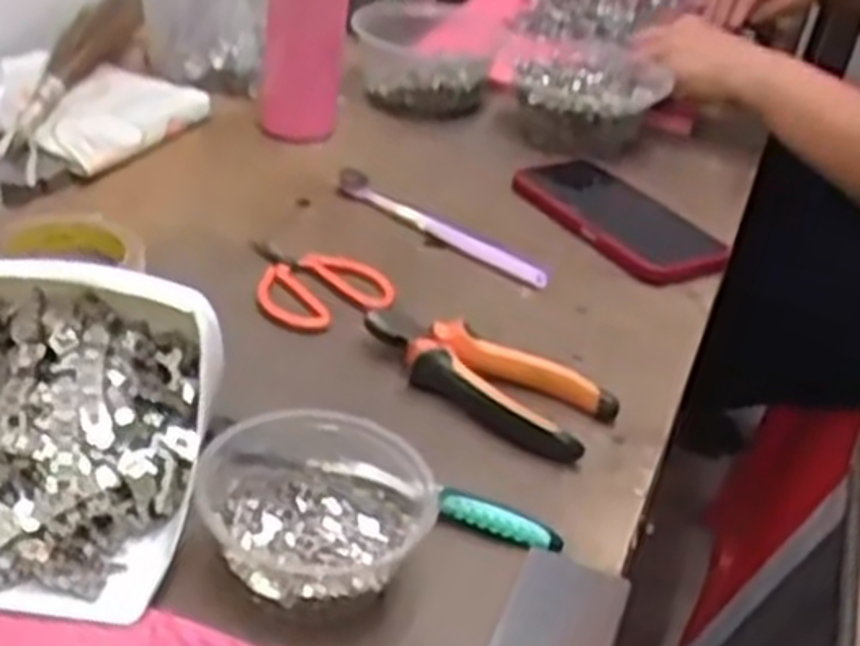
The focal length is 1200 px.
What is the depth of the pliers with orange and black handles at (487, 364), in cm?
69.0
